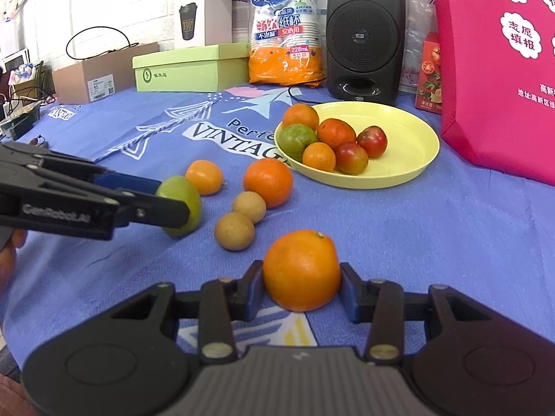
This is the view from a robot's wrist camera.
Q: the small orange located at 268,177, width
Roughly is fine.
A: 0.04 m
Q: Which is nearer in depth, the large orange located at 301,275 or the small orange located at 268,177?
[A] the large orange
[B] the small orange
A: A
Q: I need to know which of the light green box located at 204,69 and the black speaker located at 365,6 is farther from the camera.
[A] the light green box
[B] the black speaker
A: A
